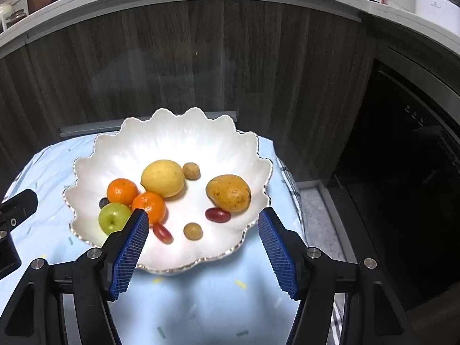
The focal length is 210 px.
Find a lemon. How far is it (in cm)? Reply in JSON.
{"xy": [163, 177], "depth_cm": 27.4}
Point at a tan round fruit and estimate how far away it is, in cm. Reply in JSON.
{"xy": [191, 169], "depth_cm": 32.4}
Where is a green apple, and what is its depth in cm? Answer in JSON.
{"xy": [114, 215], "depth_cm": 23.2}
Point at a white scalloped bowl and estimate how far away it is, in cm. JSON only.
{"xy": [202, 140], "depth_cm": 36.0}
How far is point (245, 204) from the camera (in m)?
0.249
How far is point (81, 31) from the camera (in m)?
0.389
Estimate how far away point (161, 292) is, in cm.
20.7
